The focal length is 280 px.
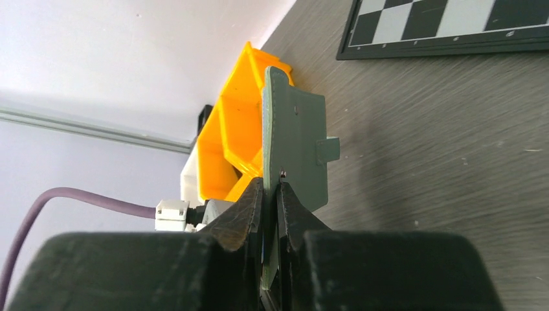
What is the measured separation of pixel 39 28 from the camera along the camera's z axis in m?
0.551

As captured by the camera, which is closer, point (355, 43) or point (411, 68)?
point (411, 68)

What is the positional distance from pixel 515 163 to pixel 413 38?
0.428 feet

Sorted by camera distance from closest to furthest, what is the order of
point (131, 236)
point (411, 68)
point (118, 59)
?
point (131, 236) < point (411, 68) < point (118, 59)

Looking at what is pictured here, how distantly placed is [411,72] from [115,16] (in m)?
0.550

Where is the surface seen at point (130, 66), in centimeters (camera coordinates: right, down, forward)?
(-34.3, -21.2, 65.4)

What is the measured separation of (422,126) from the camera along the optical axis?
0.805 ft

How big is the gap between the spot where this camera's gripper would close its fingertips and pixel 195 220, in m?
0.055

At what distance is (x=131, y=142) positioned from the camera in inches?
35.74

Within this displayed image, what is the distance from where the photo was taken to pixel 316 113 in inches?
7.16

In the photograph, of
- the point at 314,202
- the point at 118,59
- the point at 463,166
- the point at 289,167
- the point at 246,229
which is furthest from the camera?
the point at 118,59

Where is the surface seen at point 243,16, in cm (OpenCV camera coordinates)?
(-6.4, -27.7, 55.2)

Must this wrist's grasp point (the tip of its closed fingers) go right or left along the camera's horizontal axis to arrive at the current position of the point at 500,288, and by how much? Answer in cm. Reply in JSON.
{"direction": "right", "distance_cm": 2.8}

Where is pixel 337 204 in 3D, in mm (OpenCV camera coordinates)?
(70, 55, 318)

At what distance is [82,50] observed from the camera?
0.605m

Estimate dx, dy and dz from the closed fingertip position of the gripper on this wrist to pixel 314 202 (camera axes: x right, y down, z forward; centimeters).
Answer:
(2.7, 1.2, 2.5)

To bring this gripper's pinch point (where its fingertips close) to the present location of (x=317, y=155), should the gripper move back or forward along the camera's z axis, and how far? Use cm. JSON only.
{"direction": "forward", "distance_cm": 3.0}

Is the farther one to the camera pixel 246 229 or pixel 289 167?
pixel 289 167

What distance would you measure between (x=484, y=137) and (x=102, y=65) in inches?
29.25

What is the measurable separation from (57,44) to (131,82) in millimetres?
160

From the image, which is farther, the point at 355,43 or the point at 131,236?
the point at 355,43

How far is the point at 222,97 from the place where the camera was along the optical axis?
494 millimetres

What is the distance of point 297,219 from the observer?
9.2 cm

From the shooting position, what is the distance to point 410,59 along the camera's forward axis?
26.9cm

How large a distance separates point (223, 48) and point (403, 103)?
18.51 inches

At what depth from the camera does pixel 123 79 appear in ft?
2.279

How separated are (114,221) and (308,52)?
73.2cm
